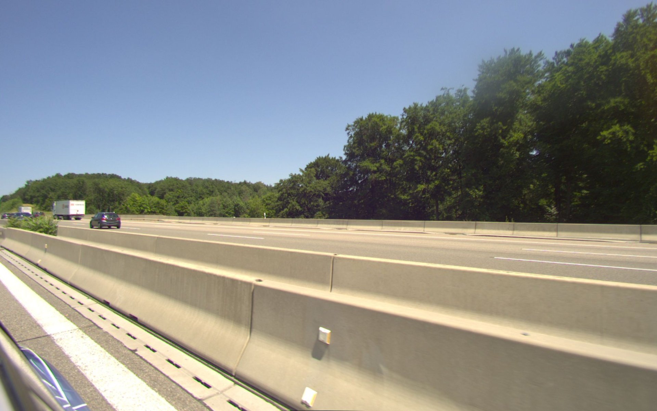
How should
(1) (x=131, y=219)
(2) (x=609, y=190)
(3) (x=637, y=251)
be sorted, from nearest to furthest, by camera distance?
(3) (x=637, y=251) → (1) (x=131, y=219) → (2) (x=609, y=190)

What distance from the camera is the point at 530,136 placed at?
43401mm

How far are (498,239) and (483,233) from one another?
3982mm

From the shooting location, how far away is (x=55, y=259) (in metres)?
8.22

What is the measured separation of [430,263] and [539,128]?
37.7 m

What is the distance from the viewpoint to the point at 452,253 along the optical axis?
11.9m

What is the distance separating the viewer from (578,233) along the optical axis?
18.5m

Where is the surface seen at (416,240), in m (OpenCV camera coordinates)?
(4.70, 1.76, 17.13)

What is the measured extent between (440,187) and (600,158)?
2132 centimetres

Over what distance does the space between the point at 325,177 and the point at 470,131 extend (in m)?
32.1

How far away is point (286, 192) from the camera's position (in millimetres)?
71653

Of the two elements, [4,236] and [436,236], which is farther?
[436,236]

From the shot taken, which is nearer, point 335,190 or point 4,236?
point 4,236

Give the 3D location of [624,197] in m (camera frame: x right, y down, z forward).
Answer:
(31.37, -0.69, 35.55)

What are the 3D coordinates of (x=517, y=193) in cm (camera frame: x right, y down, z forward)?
(2336, -125, 4102)

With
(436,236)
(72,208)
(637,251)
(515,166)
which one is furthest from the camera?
(72,208)

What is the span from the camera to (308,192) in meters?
70.0

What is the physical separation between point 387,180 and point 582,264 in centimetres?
5158

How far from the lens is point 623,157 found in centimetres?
3445

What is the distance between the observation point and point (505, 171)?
4112 centimetres

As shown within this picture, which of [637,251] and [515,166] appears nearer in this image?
[637,251]

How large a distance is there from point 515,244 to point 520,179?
2998 centimetres

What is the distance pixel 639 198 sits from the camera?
3467cm
